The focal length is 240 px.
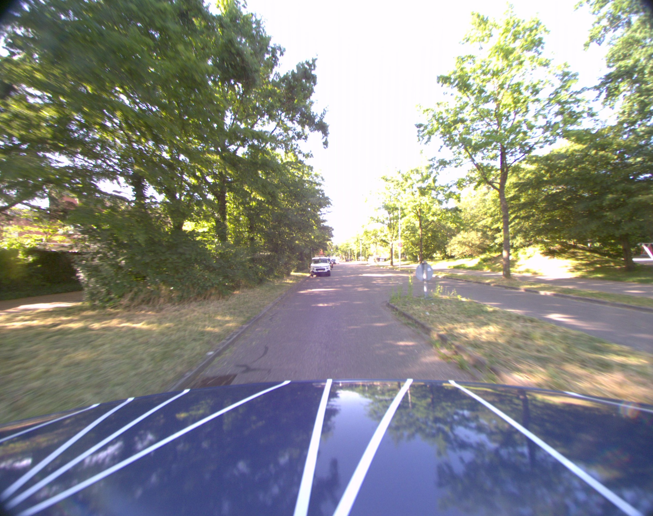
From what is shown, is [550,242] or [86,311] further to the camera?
[550,242]

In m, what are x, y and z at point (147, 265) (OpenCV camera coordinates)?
(-4.80, 0.21, 6.41)

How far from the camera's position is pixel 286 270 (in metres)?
18.2

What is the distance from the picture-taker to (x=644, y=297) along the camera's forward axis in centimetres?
857

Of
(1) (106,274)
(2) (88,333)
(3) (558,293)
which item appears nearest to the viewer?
(2) (88,333)

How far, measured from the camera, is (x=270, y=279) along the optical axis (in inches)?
518

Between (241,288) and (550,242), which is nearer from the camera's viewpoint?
(241,288)

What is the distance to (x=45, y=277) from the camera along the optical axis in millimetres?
12499

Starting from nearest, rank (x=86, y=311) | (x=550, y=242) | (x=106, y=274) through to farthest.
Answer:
(x=106, y=274)
(x=86, y=311)
(x=550, y=242)

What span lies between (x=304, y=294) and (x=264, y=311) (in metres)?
3.91

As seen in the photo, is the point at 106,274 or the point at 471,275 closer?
the point at 106,274

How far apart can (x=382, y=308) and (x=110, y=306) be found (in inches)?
306

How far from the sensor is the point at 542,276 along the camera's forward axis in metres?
16.1

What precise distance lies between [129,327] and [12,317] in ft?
16.8

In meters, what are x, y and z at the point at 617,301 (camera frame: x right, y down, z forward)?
(10.03, 1.49, 8.02)

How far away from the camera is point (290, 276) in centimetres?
1977

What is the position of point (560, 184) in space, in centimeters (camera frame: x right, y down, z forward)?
(1251, -392, 1256)

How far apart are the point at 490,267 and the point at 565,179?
10.7 metres

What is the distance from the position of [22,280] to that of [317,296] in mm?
12739

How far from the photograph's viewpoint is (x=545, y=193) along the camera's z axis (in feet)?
48.5

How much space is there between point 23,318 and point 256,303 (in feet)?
20.1

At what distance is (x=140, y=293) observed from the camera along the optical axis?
6.74m

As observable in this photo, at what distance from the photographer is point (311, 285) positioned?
14923 millimetres
